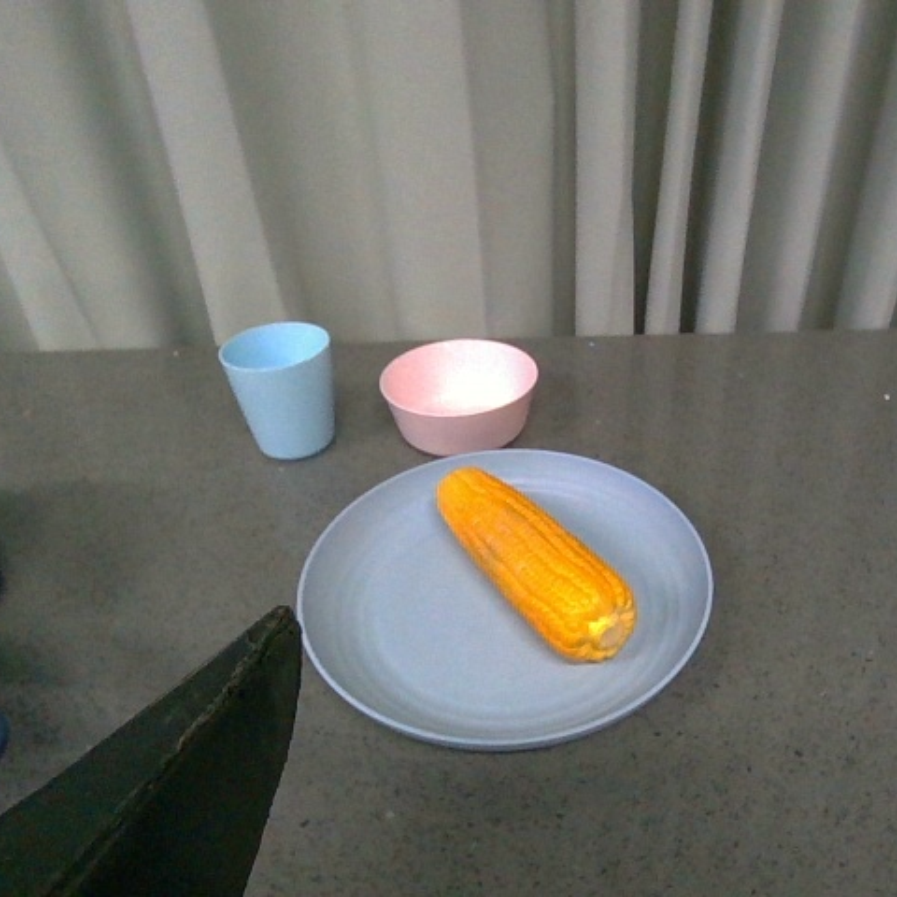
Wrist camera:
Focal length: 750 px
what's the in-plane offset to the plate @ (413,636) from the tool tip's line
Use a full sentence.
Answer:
The lateral and vertical move bringing the gripper in line with the plate @ (413,636) is 8 cm left and 21 cm down.
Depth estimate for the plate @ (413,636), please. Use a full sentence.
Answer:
From the lens, the plate @ (413,636) is about 40 cm away.
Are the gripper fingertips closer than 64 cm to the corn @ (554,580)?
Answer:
yep
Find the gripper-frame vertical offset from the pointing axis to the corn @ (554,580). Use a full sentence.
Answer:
The up/down offset of the corn @ (554,580) from the tool axis, in the gripper's own frame, is 17 cm down.
